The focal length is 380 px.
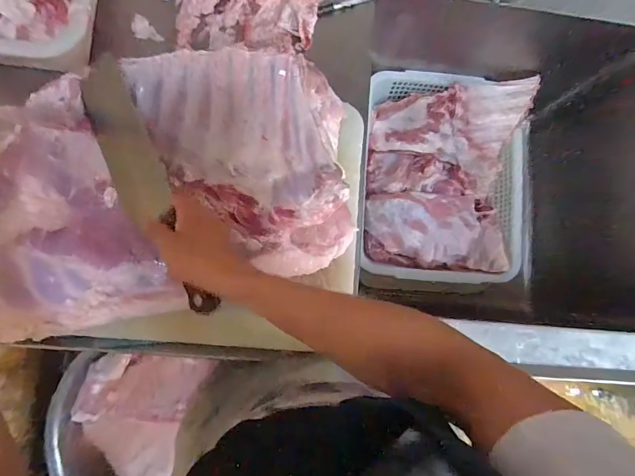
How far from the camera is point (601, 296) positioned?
79.3cm

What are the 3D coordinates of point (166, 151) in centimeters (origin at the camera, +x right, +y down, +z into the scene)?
(-18.4, -10.6, 45.9)

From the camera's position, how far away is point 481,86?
837 millimetres

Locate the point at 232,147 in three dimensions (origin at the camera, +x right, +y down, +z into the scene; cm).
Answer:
(-10.4, -11.0, 46.0)

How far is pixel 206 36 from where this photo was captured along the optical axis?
55.9 cm

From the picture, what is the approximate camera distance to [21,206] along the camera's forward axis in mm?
437

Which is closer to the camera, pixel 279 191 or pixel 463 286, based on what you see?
pixel 279 191

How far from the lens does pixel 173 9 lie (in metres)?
0.556

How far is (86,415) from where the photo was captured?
110.2 centimetres

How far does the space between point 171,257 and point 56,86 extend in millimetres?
248

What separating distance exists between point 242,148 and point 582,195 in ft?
2.680

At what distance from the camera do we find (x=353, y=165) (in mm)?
524

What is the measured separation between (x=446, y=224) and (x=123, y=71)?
2.028 ft

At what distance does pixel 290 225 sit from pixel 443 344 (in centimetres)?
22.4

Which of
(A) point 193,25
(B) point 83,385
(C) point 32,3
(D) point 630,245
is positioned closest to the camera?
(C) point 32,3

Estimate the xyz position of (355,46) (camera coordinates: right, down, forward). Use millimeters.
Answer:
(78, -399, 790)

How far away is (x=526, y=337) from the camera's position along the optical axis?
1.835 feet

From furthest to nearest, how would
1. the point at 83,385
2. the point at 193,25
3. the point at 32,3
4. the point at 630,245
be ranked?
1. the point at 83,385
2. the point at 630,245
3. the point at 193,25
4. the point at 32,3

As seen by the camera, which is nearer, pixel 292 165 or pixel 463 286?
pixel 292 165

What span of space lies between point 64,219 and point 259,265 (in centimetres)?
22.9

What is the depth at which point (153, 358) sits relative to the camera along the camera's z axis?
1.148 metres

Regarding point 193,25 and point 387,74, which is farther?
point 387,74

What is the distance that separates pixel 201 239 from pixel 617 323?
31.16 inches
